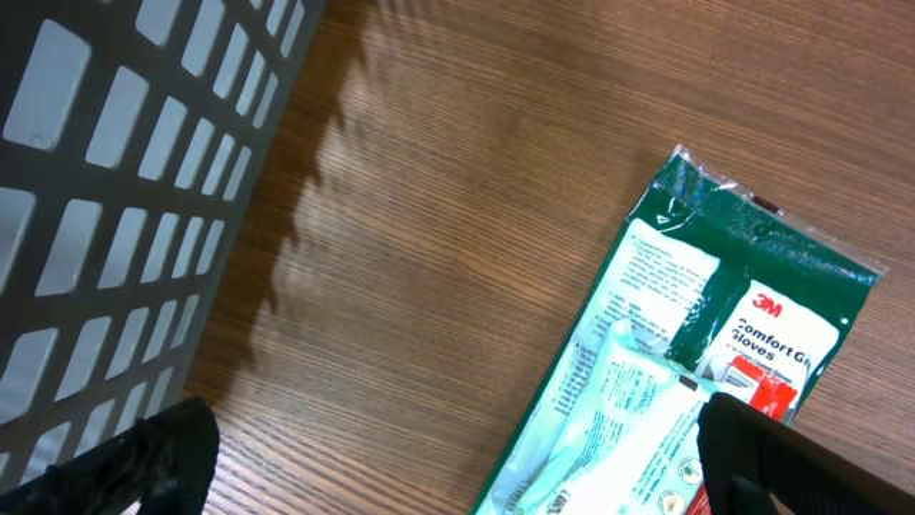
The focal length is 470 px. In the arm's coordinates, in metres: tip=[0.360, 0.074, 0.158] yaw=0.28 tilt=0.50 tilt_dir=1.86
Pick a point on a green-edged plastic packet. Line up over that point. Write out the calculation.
Green-edged plastic packet: pixel (719, 314)
Going straight down, the gripper lands at: (458, 330)
Gap right in the picture: about 0.144 m
Gap up in the picture: about 0.012 m
Picture right, in the arm's axes = (cos(yaw), sin(yaw)) = (cos(0.28), sin(0.28)) = (0.961, 0.276)
Picture up, in the arm's axes = (-sin(yaw), cos(yaw)) = (-0.276, 0.961)
Move = gap right * picture right + gap up * picture up = 0.144 * (0.961, 0.276) + 0.012 * (-0.276, 0.961) = (0.135, 0.051) m
Goal = tip + move = (0.360, 0.074) + (0.135, 0.051) = (0.495, 0.125) m
Distance to move = sqrt(0.135^2 + 0.051^2) = 0.144 m
Lined up to begin with (within 0.02 m)? 0.144 >= 0.02, so no
